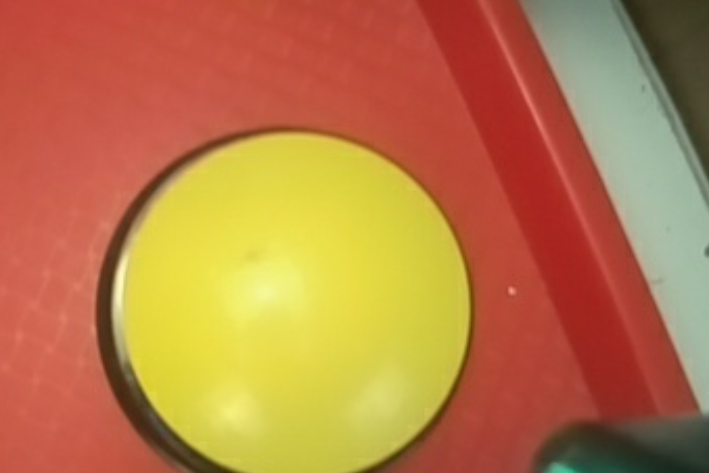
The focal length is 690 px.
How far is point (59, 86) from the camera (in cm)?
17.2
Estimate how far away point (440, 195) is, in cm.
17.8
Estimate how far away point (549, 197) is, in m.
0.168
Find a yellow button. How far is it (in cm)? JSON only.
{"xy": [285, 308], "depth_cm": 13.2}
